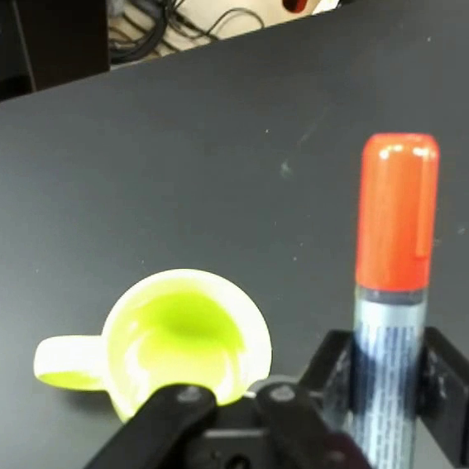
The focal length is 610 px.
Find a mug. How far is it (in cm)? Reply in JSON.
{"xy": [184, 332], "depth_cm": 37.7}
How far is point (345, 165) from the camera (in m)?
0.474
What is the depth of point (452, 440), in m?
0.132
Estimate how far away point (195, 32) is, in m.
1.433
